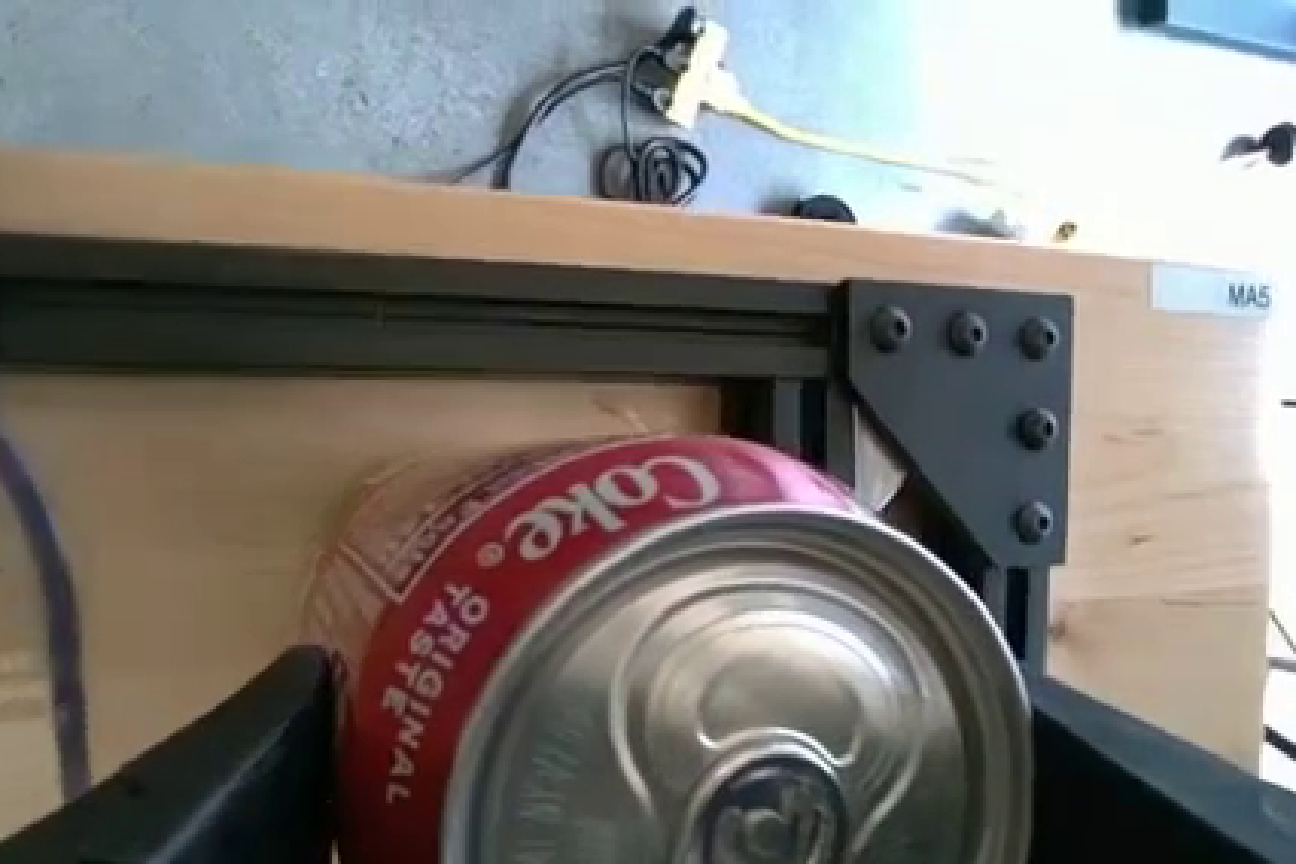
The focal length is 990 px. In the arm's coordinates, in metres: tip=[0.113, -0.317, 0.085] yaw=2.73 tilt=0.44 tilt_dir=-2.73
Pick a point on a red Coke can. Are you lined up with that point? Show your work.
Red Coke can: pixel (643, 701)
Going straight down, the gripper lands at: (674, 717)
Offset right in the picture: about -0.013 m
Offset up in the picture: about 0.006 m
Picture right, in the arm's axes = (cos(yaw), sin(yaw)) = (cos(2.73), sin(2.73)) = (-0.916, 0.400)
Picture up, in the arm's axes = (-sin(yaw), cos(yaw)) = (-0.400, -0.916)
Move = offset right * picture right + offset up * picture up = -0.013 * (-0.916, 0.400) + 0.006 * (-0.400, -0.916) = (0.010, -0.011) m
Goal = tip + move = (0.113, -0.317) + (0.010, -0.011) = (0.123, -0.328) m
Distance to move = sqrt(0.010^2 + (-0.011)^2) = 0.015 m
Lined up (within 0.02 m)? 0.015 < 0.02, so yes
